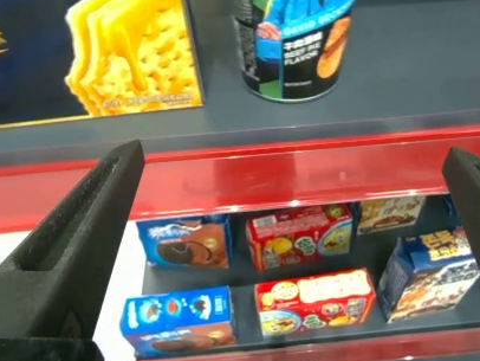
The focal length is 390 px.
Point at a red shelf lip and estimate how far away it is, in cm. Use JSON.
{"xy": [337, 169], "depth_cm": 22.6}
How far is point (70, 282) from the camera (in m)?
0.079
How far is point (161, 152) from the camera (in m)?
0.226
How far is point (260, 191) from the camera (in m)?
0.228
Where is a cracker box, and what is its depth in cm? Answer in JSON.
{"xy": [326, 300], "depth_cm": 46.6}
